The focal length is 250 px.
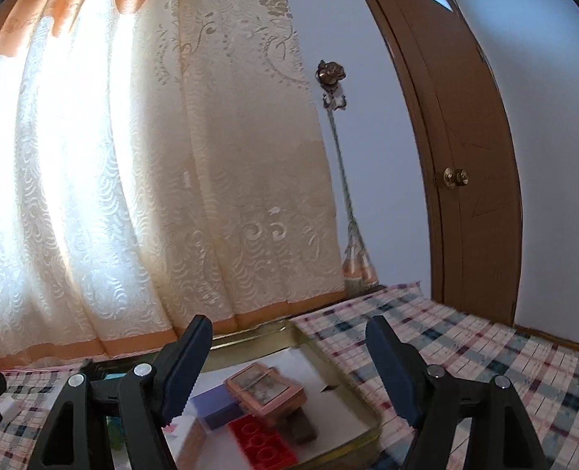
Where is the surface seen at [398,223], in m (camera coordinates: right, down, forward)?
(0.267, -0.031, 0.579)

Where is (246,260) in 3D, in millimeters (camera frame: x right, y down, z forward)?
(-67, 39, 388)

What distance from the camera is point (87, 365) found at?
182 millimetres

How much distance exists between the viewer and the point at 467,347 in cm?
23.0

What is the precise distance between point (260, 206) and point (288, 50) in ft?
0.941

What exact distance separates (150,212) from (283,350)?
0.281m

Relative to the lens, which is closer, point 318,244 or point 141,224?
point 141,224

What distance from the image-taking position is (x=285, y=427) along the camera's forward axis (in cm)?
17.1

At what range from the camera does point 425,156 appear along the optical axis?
61.1 centimetres

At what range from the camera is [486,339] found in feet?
0.746

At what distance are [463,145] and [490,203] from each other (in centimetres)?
26.0

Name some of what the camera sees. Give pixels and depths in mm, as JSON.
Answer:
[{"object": "plaid cloth", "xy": [491, 363], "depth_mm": 186}, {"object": "tray", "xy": [367, 433], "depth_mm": 117}, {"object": "copper framed box", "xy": [264, 390], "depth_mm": 179}, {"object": "wooden door", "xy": [462, 153], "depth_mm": 670}]

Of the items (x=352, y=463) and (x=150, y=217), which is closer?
(x=352, y=463)

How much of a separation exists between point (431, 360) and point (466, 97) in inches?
38.03

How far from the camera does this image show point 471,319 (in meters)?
0.280

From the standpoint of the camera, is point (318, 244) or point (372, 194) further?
point (372, 194)

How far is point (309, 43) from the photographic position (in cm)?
47.1

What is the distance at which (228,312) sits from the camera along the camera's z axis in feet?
1.283
